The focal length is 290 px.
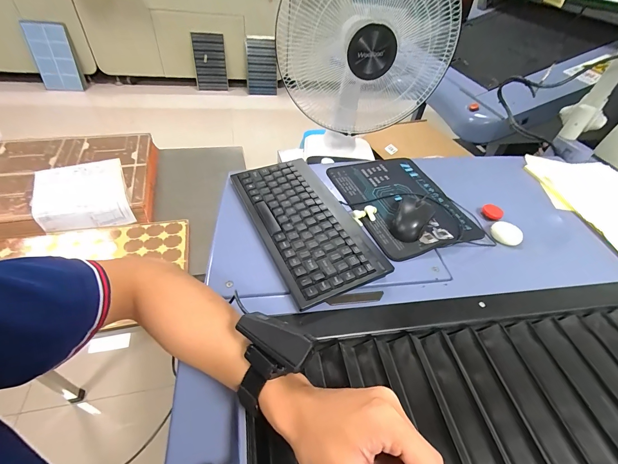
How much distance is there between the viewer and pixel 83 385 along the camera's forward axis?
1.094 m

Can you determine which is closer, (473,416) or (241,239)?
(473,416)

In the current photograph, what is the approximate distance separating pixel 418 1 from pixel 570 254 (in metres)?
0.734

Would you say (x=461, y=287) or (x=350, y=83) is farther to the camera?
(x=350, y=83)

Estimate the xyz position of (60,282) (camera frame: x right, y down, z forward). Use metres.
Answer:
(-0.217, 0.044, 0.257)

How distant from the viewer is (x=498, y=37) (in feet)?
5.286

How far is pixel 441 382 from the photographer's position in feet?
1.174

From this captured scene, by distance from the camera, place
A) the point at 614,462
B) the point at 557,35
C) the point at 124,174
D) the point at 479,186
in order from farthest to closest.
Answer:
1. the point at 557,35
2. the point at 124,174
3. the point at 479,186
4. the point at 614,462

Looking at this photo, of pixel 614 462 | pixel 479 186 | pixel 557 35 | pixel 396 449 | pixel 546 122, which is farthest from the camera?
pixel 557 35

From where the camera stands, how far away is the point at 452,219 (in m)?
0.537

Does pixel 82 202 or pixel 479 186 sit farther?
pixel 82 202

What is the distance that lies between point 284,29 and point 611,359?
93.7cm

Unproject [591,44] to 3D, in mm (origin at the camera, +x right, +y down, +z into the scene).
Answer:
(1328, -880, 1387)

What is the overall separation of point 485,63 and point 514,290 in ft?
5.470

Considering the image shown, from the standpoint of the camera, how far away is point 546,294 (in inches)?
17.58

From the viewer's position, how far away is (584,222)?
1.885 ft

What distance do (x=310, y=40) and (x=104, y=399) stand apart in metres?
1.557

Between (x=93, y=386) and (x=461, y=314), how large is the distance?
1319 mm

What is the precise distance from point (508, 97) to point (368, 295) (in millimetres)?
1338

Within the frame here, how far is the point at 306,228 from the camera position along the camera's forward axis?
0.455m

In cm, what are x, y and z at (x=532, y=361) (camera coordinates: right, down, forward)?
(29.1, 16.8, 38.3)

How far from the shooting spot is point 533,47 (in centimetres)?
147.3

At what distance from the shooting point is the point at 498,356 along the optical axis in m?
0.383
